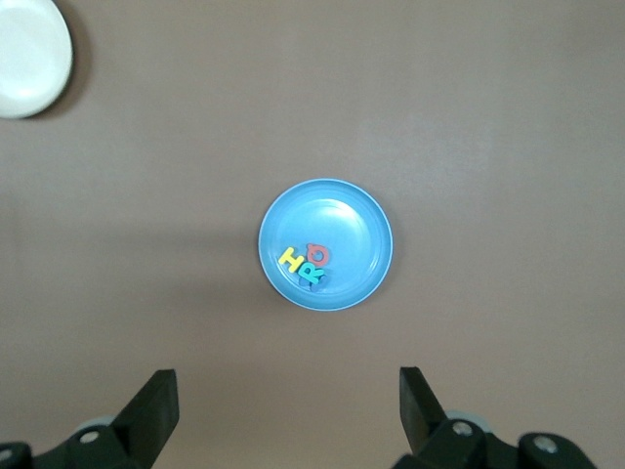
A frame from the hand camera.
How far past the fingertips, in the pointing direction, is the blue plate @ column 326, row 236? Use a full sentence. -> The approach depth from the fingertips to the blue plate @ column 326, row 236 is about 41.5cm.
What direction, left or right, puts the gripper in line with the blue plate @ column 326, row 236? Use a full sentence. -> With the gripper as reference, the blue plate @ column 326, row 236 sits to the right.
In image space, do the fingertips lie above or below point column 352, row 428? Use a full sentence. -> The fingertips appear above point column 352, row 428 in the shot.
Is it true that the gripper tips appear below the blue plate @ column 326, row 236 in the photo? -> Yes.
